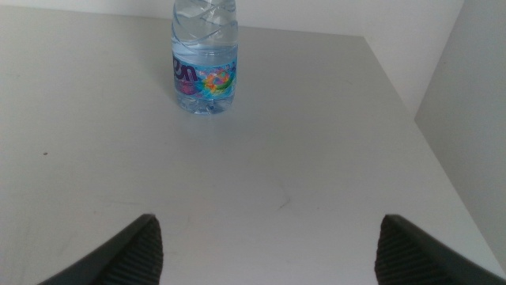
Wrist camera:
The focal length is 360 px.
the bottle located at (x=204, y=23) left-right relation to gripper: left
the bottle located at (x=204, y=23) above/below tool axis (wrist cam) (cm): up 6.2
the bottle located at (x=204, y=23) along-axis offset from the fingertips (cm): 23.9
